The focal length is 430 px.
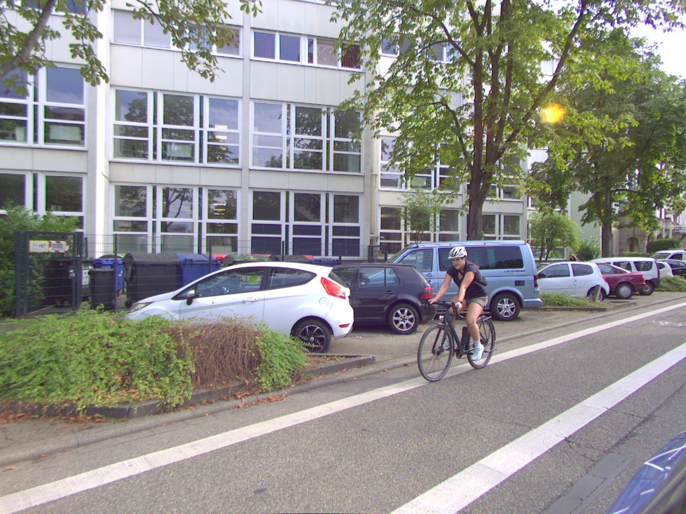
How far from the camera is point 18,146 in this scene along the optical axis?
13895 millimetres

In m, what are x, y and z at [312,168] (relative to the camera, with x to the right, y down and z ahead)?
(-1.36, -3.75, 18.69)

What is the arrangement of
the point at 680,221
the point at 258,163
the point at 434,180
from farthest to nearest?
1. the point at 680,221
2. the point at 434,180
3. the point at 258,163

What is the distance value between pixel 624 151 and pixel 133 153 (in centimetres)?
2459

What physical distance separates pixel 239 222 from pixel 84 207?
5.80 metres

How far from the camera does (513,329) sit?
9096mm

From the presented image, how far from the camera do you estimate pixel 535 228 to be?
3131 centimetres

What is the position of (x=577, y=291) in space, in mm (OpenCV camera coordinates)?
(8171, 1152, 15460)

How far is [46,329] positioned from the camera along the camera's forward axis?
15.6 feet

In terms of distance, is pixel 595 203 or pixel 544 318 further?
pixel 595 203

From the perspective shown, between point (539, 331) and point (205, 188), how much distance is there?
13.5 meters

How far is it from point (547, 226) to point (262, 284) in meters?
27.5

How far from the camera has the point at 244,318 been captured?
6.56m

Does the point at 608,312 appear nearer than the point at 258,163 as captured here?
Yes

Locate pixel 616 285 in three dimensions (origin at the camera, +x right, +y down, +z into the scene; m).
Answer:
(10.63, 1.09, 17.34)

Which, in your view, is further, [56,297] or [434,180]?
[434,180]

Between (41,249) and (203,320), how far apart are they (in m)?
5.39

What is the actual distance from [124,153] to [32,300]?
36.4ft

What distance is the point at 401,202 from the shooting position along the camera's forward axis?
24008 mm

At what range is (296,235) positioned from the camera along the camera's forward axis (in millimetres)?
18488

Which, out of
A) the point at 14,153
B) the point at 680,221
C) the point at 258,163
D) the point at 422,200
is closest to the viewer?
the point at 14,153

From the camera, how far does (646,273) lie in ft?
57.1

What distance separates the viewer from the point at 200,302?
657 cm
